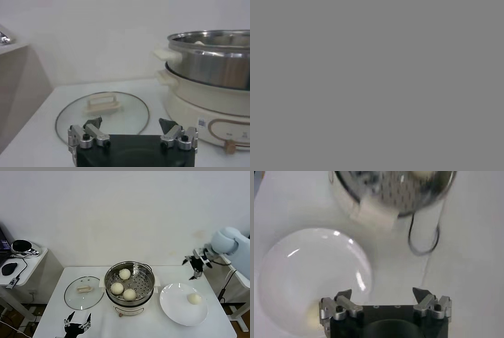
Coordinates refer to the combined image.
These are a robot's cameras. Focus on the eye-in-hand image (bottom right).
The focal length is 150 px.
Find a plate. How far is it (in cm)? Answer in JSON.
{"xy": [299, 284], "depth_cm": 42.8}
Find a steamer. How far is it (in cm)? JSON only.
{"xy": [389, 189], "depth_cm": 36.8}
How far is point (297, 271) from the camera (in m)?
0.425
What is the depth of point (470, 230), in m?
0.656
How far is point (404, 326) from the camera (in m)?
0.128
